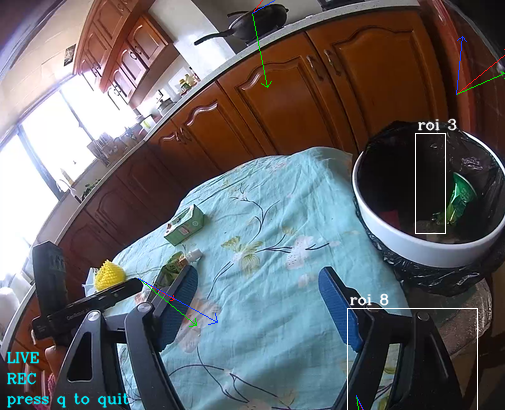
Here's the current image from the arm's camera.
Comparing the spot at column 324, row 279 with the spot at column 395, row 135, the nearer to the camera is the spot at column 324, row 279.
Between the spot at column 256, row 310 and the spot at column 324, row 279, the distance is 11 cm.
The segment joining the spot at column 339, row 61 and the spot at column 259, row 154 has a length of 64 cm.
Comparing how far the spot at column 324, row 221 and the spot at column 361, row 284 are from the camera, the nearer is the spot at column 361, row 284.
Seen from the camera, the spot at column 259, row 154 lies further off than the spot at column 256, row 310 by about 83 cm.
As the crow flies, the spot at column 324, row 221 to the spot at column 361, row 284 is 9 cm.
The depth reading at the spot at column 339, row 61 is 48 cm.
